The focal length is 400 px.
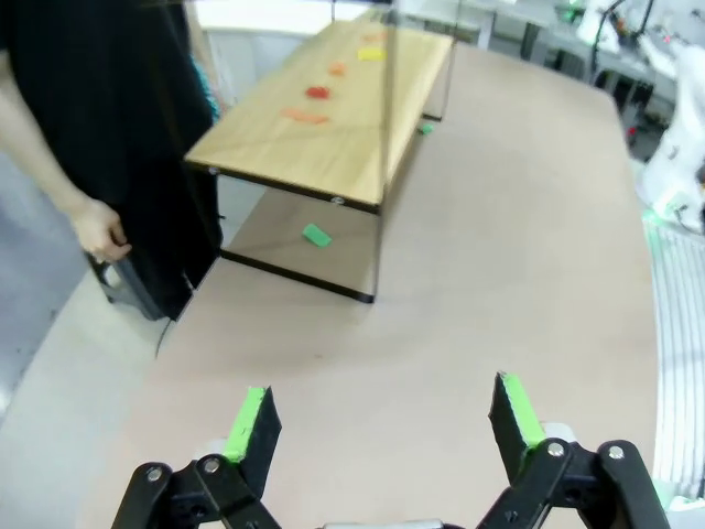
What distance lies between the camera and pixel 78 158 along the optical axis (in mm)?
500

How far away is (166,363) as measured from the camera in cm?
40.3

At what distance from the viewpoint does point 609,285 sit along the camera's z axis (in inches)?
18.98

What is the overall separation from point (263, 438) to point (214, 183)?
2.704 ft

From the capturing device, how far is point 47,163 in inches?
18.17

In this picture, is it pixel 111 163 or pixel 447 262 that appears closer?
pixel 447 262

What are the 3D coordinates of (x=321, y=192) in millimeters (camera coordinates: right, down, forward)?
(-29, -66, 334)

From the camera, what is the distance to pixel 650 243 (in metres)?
0.716

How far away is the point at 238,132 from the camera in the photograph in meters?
0.379

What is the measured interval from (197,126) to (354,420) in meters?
0.597

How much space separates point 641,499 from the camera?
64 millimetres

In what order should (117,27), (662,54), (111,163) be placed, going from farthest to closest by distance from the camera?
(662,54) > (111,163) > (117,27)

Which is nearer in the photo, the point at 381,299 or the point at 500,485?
the point at 500,485

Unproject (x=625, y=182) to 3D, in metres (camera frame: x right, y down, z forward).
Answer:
(0.503, -0.164, 0.612)

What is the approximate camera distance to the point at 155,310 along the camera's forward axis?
126.7 cm

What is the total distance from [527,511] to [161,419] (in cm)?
39.4

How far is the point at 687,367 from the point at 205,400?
2.636 ft

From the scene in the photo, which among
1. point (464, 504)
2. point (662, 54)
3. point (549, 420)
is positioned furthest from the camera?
point (662, 54)

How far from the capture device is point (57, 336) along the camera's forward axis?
1256 mm

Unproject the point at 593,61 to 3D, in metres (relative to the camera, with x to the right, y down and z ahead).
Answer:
(1.090, -0.958, 1.417)

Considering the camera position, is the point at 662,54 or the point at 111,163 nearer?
the point at 111,163

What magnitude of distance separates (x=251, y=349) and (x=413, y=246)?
0.237m

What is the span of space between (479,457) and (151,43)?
2.343 feet
